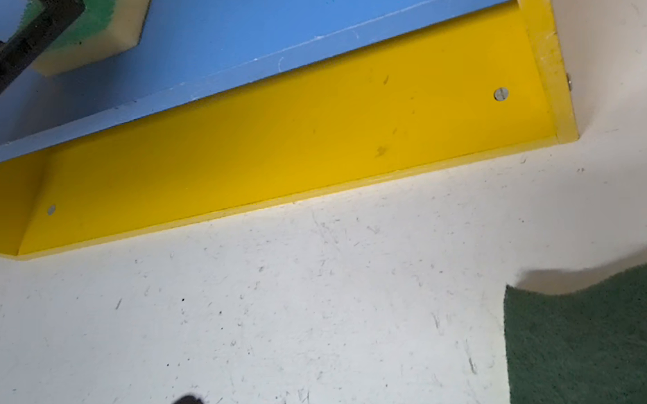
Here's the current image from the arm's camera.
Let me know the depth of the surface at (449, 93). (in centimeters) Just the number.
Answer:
30.2
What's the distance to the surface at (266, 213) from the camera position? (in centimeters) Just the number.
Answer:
37.7
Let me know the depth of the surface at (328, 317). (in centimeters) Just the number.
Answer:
32.1
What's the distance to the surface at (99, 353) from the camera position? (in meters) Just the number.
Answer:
0.426
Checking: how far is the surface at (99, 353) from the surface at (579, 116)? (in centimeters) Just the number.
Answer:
39.2
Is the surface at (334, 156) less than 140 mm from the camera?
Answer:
nope
